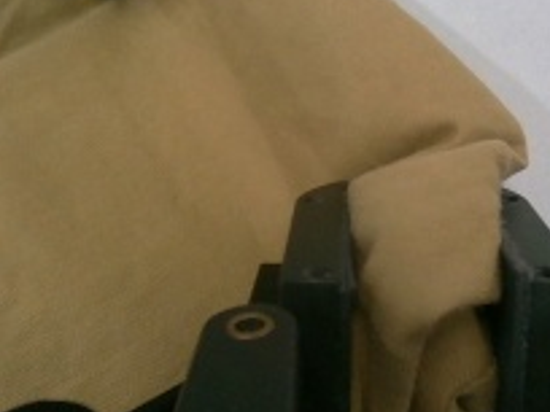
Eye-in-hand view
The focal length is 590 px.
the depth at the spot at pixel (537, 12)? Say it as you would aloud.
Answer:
thirteen centimetres
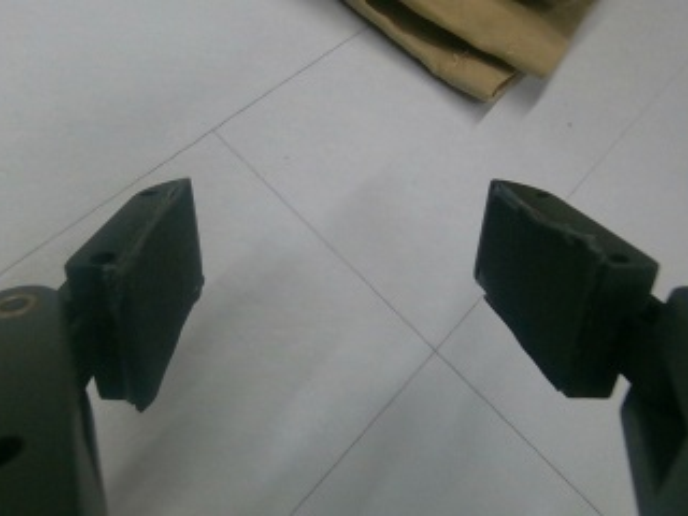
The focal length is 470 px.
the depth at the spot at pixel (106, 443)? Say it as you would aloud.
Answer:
eleven centimetres
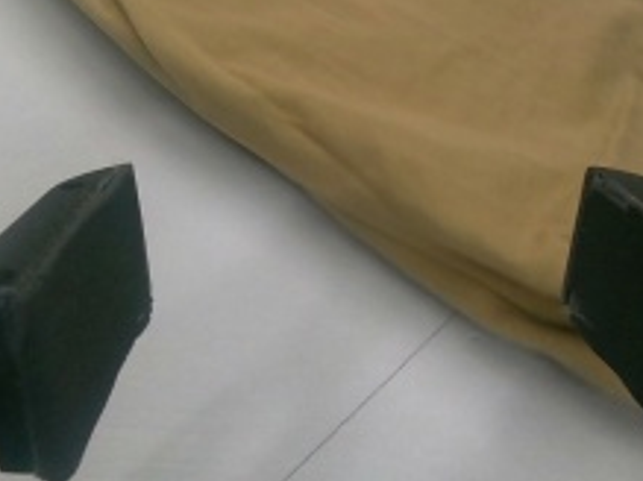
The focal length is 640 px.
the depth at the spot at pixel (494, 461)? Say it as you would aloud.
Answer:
sixteen centimetres
